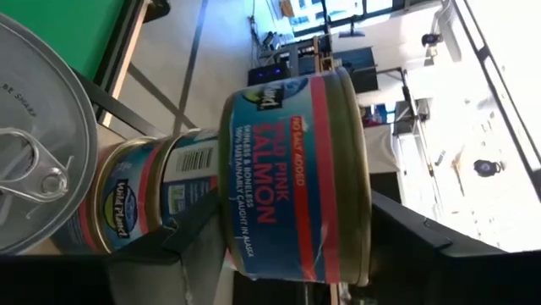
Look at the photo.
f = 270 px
Tell me if the can at [296, 173] is farther away than point [489, 68].
A) Yes
B) No
Answer:
B
Depth reading at point [343, 89]? Round it.
Answer:
0.1 meters
Looking at this photo, what's the depth of point [61, 69]? Round it.
Answer:
0.1 meters
Give me the depth of point [428, 135].
A) 4.0 meters
B) 8.7 meters
C) 18.6 meters
D) 1.9 meters
Answer:
A
Please report the distance between the lens and point [450, 77].
A) 2.5 meters
B) 4.0 meters
C) 1.5 meters
Answer:
B
